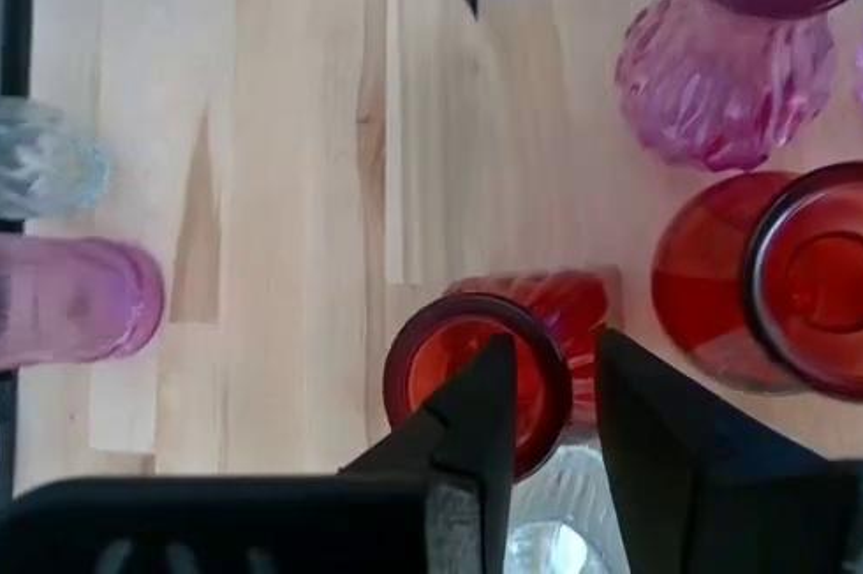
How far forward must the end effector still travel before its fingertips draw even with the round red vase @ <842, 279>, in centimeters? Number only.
0.9
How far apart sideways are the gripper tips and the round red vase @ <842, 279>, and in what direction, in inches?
right: 2.3
